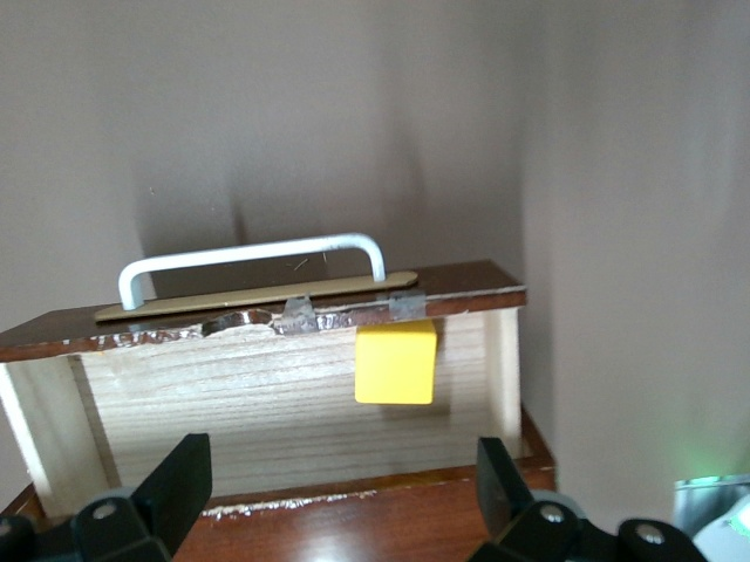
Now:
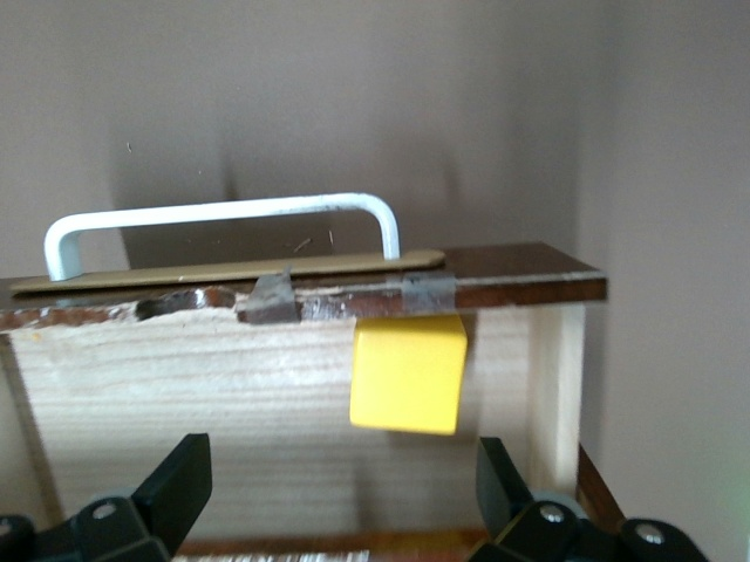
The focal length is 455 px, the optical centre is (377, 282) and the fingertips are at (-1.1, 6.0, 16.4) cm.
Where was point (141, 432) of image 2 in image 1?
[186, 423]
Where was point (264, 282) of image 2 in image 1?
[291, 304]
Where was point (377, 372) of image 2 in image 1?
[374, 364]
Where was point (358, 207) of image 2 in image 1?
[353, 246]
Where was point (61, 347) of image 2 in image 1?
[121, 360]
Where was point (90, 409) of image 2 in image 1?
[145, 408]
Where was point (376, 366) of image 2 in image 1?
[373, 360]
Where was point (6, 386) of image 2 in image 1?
[77, 394]
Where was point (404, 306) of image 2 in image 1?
[391, 316]
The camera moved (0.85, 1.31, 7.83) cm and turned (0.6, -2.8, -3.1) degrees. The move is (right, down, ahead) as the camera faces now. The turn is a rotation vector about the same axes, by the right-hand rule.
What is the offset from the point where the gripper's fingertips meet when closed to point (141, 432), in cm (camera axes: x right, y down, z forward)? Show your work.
In image 1: (186, 423)
Lens distortion: small
Corrected for the turn = (186, 423) rotated by (-0.6, 2.8, 3.1) degrees = (204, 416)
Disparity in x = 204 - 141 = 63 px
Pixels from centre = 204 - 377 = -173 px
Depth = (focal length · move right - pixels from centre · move ahead) / disparity = (455 · 0.85 - (-173) · 7.83) / 63 = (386.75 - (-1354.59)) / 63 = 1741.34 / 63 = 27.6 cm
Right of the camera ≈ -14.5 cm
Down from the camera ≈ 9.2 cm
From the fingertips = (right, down, depth) - fingertips = (-14.5, 9.2, 27.6) - (-1.1, 6.0, 16.4) = (-13.4, 3.2, 11.2) cm
Is that point where the fingertips would close? no
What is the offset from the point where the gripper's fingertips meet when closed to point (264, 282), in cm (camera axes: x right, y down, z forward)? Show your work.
In image 1: (291, 304)
Lens distortion: small
Corrected for the turn = (291, 304) rotated by (-0.6, 2.8, 3.1) degrees = (313, 305)
Disparity in x = 313 - 264 = 49 px
Pixels from centre = 313 - 377 = -64 px
Depth = (focal length · move right - pixels from centre · move ahead) / disparity = (455 · 0.85 - (-64) · 7.83) / 49 = (386.75 - (-501.12)) / 49 = 887.87 / 49 = 18.1 cm
Right of the camera = (x - centre x) · depth / focal length = (264 - 377) · 18.1 / 455 = -4.5 cm
Down from the camera = (y - centre y) · depth / focal length = (282 - 282) · 18.1 / 455 = 0.0 cm
From the fingertips = (right, down, depth) - fingertips = (-4.5, 0.0, 18.1) - (-1.1, 6.0, 16.4) = (-3.4, -6.0, 1.7) cm
Is that point where the fingertips would close? no
